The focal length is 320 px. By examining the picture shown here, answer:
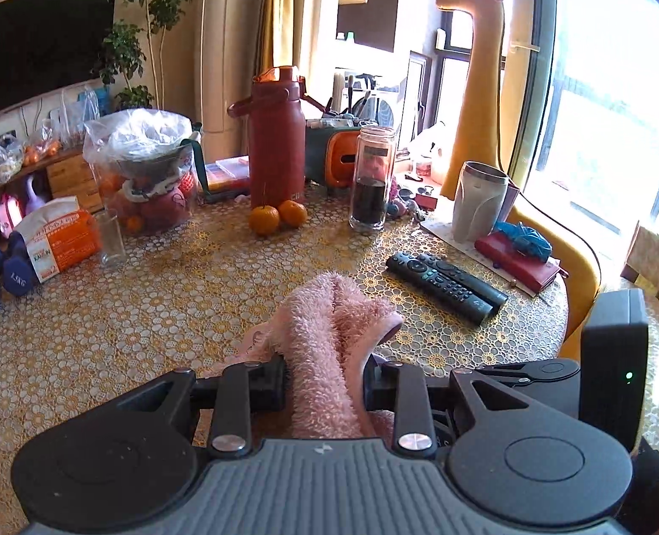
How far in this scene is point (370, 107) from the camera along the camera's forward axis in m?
1.97

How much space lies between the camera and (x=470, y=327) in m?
0.37

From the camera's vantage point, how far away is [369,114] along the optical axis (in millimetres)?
1975

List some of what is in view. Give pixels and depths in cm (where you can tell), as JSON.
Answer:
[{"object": "fluffy pink towel", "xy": [326, 330], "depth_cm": 11.6}, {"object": "tissue pack", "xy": [58, 241], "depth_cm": 35.9}, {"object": "drinking glass", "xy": [111, 241]}]

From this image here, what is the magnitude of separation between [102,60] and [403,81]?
2176mm

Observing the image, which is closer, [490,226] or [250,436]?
[250,436]

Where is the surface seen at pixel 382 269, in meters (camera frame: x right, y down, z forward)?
(0.078, 0.002, 0.462)

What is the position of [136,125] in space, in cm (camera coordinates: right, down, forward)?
(-30.2, -22.7, 39.8)

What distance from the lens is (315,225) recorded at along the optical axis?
1.825 ft

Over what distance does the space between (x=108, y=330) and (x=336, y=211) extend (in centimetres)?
45.2

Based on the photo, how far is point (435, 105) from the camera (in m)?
2.63

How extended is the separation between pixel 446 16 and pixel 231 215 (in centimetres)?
296.6

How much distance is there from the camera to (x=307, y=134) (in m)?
0.62

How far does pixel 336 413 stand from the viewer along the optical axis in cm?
8.8

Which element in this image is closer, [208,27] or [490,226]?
[490,226]

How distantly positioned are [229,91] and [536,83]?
149.3cm

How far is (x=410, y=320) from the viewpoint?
0.38m

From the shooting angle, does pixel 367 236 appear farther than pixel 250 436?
Yes
